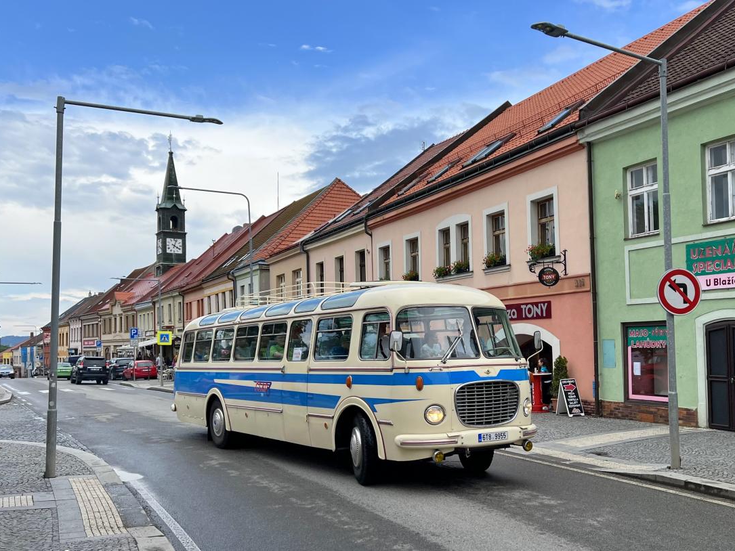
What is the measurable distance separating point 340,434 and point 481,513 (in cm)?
303

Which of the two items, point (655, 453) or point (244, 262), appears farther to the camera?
point (244, 262)

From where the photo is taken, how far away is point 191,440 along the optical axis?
1539 cm

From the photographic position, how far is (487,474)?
418 inches

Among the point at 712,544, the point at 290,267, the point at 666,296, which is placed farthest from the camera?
the point at 290,267

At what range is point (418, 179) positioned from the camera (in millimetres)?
30531

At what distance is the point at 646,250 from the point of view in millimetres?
16179

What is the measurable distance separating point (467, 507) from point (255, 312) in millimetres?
6572

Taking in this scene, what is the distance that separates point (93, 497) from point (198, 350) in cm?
692

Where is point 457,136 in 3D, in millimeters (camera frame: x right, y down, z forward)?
(3953, -6106, 33966)

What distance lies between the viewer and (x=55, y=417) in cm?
1092

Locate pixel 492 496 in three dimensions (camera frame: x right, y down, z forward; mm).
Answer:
(1454, 2579, 9022)

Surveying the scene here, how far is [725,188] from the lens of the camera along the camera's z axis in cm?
1454

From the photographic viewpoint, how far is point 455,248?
24.0 metres

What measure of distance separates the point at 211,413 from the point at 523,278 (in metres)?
9.32

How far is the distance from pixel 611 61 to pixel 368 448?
730 inches

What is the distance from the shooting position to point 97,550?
6.69 m

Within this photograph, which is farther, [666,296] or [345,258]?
[345,258]

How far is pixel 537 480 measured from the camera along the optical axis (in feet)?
32.8

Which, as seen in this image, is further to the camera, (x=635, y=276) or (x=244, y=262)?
(x=244, y=262)

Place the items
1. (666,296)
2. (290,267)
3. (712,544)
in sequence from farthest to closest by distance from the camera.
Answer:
(290,267), (666,296), (712,544)

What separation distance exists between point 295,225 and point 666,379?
94.0ft

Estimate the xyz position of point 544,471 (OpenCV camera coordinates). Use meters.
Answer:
(2.48, 2.74, 10.80)
